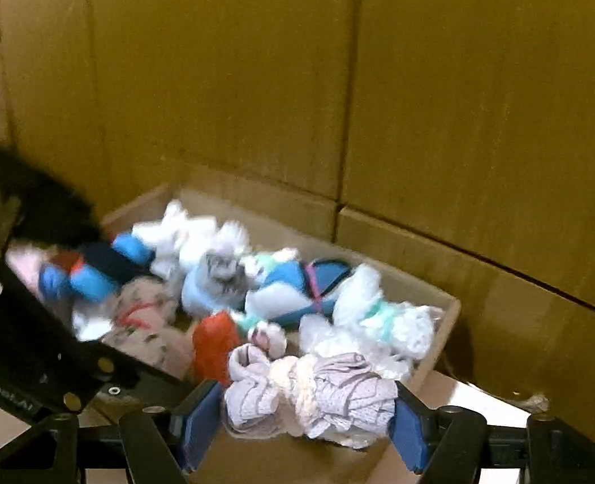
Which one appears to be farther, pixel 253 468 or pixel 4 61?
pixel 4 61

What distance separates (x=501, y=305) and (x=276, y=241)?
0.672 ft

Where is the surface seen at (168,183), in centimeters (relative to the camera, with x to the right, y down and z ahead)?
(-14.2, -6.6, 45.0)

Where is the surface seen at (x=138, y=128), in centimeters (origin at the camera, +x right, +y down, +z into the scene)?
(-17.6, -12.9, 43.8)

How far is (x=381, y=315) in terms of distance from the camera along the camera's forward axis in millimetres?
297

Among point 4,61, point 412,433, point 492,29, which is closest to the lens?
point 412,433

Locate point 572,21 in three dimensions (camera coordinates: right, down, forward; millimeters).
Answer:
(155, -132, 181)

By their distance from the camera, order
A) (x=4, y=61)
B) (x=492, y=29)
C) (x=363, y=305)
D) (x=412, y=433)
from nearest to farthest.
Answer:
(x=412, y=433) < (x=492, y=29) < (x=363, y=305) < (x=4, y=61)

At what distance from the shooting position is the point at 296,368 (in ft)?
0.44

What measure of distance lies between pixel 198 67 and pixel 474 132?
241 mm

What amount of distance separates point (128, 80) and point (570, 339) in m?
0.48

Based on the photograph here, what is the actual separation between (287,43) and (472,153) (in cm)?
15.7

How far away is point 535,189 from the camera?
0.799 feet

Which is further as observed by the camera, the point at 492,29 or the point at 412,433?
the point at 492,29

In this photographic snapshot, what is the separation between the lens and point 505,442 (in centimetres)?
7.7

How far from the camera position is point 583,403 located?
280mm

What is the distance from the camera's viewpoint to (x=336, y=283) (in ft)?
1.07

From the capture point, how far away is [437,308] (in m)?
0.30

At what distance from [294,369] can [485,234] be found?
7.98 inches

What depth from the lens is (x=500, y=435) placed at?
79 millimetres

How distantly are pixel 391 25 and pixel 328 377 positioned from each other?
22.7cm

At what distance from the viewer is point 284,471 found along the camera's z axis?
23.7 centimetres

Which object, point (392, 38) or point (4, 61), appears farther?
point (4, 61)
